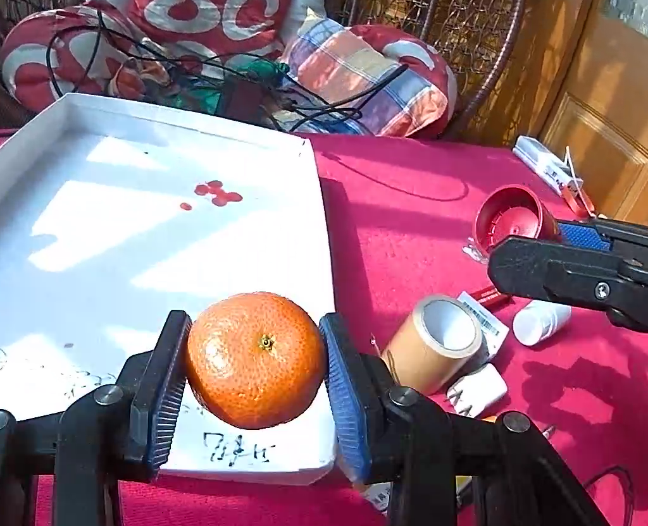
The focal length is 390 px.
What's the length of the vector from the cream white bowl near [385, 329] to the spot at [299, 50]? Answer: I don't see the cream white bowl anywhere in the frame.
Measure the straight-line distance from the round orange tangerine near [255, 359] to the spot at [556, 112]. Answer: Somewhere around 821 mm.
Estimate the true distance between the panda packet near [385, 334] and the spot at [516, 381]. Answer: I can't see the panda packet here.
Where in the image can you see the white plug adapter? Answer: [477, 389]
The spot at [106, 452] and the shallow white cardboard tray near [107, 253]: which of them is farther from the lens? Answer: It would be the shallow white cardboard tray near [107, 253].
